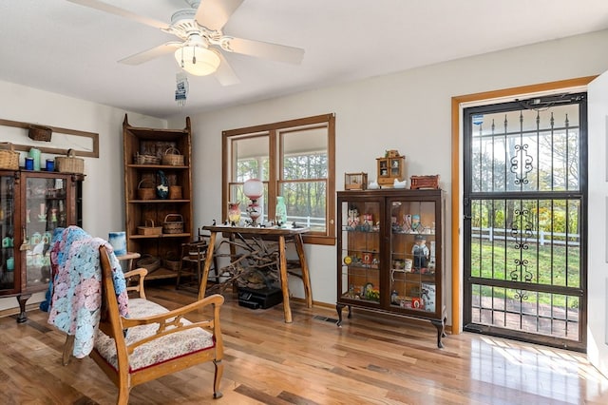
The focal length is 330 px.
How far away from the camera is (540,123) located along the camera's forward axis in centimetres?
282

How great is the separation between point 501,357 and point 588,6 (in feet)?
8.28

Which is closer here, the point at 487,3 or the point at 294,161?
the point at 487,3

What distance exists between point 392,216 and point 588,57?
1.91 m

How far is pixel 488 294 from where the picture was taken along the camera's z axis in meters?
3.04

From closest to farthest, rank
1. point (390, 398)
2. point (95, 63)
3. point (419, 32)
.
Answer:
point (390, 398), point (419, 32), point (95, 63)

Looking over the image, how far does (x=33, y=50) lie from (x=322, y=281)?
3448mm

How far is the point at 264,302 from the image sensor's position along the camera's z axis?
3.64 m

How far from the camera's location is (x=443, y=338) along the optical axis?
9.45 ft

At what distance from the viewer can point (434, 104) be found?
312cm

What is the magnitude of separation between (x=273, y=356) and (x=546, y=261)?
94.7 inches

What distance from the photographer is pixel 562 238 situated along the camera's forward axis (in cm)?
273

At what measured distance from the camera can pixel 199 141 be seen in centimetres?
484

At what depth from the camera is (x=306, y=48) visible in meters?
2.78

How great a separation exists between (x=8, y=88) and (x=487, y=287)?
17.4 feet

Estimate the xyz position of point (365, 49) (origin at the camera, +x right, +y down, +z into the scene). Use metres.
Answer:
(0.52, -1.29, 2.80)

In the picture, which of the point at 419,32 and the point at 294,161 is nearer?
the point at 419,32

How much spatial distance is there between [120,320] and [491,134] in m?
3.20

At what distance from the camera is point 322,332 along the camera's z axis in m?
3.04

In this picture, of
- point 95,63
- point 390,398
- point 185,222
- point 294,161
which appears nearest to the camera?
point 390,398

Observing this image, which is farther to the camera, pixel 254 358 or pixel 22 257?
pixel 22 257

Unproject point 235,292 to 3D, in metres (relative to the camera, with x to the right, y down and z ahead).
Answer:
(-0.89, 1.16, 4.25)

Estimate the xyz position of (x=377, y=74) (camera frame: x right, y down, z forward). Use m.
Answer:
(0.75, -1.30, 3.37)
